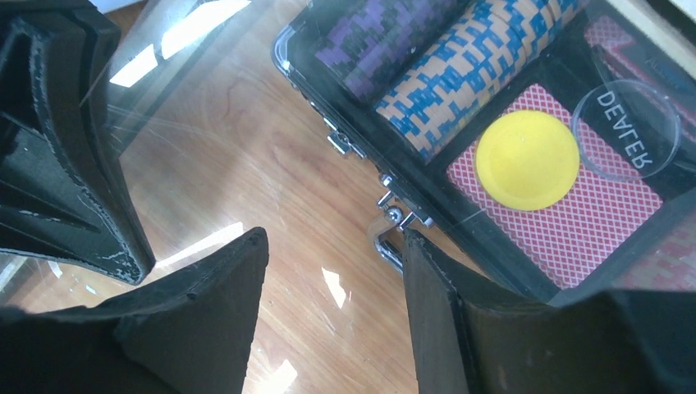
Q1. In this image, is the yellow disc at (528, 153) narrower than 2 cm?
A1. nope

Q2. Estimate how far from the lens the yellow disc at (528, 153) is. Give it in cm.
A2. 17.2

